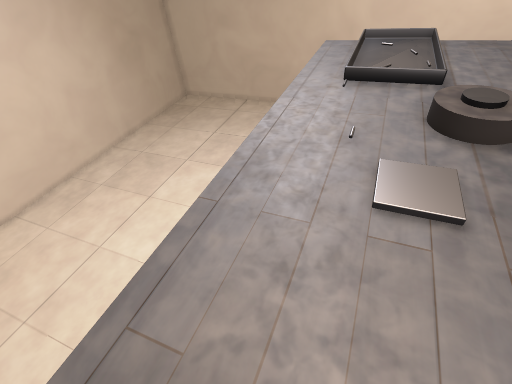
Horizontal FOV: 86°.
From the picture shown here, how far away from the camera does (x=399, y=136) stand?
56.8 centimetres

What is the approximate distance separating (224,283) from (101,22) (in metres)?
2.260

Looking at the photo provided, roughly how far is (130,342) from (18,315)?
125.2 cm

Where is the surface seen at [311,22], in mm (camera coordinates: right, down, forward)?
(409, -1248, 2021)

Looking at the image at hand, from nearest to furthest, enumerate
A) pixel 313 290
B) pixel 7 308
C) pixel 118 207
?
pixel 313 290, pixel 7 308, pixel 118 207

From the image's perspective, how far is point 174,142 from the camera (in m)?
2.134

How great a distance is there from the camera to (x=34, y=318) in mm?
1132

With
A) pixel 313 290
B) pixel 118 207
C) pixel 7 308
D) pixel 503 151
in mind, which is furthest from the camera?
pixel 118 207

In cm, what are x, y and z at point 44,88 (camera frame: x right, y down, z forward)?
(-127.3, -62.3, 165.2)

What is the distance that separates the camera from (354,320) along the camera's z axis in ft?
0.985

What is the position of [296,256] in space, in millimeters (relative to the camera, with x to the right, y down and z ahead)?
(54, 87, 369)

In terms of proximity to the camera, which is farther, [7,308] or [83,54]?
[83,54]

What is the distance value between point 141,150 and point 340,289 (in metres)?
2.055

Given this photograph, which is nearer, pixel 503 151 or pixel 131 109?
pixel 503 151

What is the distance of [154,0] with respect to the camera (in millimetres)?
2273

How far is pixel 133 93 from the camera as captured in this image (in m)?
2.257

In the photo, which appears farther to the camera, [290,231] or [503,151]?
[503,151]

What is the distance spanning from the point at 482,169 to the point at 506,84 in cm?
42.5

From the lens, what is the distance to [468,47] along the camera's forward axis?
95.1 cm

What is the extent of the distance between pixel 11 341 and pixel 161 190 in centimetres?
93.8

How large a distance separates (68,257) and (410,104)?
1.572 meters

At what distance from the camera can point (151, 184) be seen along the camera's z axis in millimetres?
1752

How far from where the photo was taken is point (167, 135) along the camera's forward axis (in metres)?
2.231
